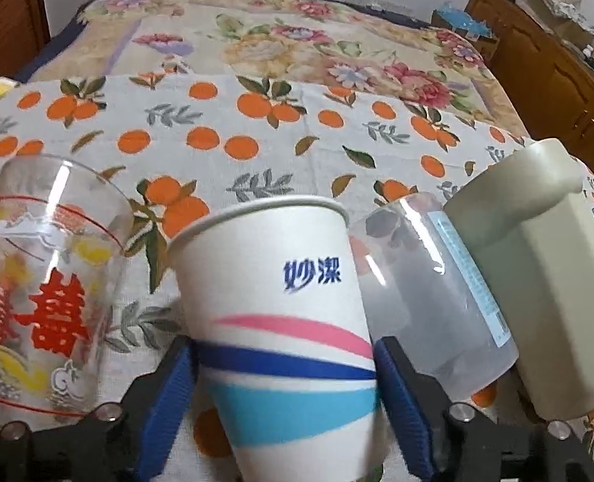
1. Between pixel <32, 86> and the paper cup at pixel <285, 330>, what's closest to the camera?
the paper cup at pixel <285, 330>
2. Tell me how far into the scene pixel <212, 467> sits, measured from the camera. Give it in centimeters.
11.5 cm
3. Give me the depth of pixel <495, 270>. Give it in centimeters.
15.1 cm
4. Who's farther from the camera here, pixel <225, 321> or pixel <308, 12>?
pixel <308, 12>
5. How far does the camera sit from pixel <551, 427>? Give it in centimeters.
6.2 cm
